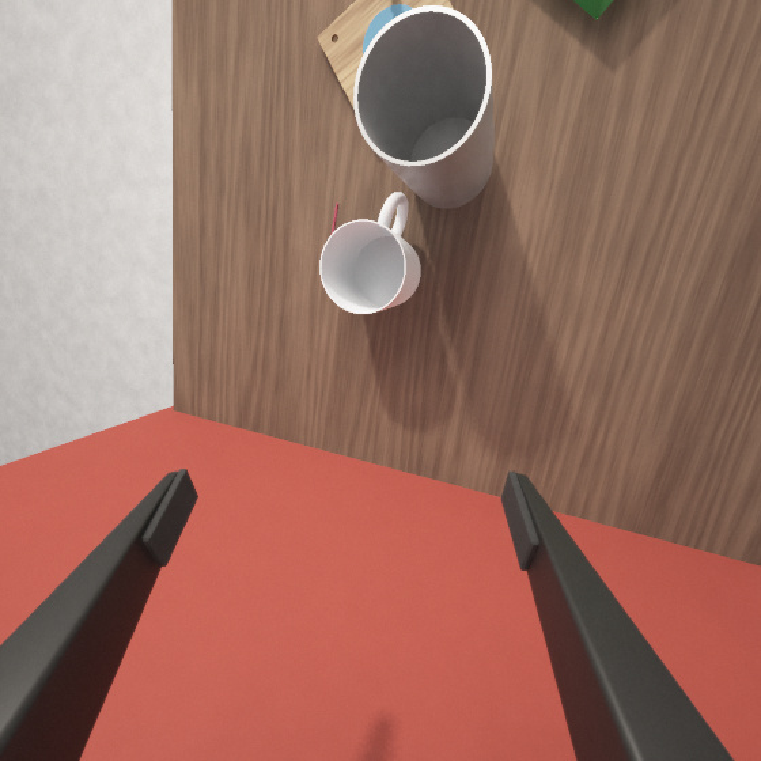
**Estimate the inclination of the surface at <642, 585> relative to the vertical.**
0°

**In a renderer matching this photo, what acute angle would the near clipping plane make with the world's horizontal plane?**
21°

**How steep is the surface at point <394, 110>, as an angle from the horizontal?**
89°

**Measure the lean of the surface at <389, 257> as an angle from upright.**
90°

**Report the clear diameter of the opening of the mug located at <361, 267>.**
0.071 m

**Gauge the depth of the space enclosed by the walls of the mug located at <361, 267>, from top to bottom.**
0.071 m

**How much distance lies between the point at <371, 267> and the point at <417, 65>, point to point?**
0.162 m

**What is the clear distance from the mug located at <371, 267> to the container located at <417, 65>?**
0.007 m

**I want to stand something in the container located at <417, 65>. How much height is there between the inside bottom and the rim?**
0.133 m

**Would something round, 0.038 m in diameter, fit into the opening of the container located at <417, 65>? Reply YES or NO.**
YES

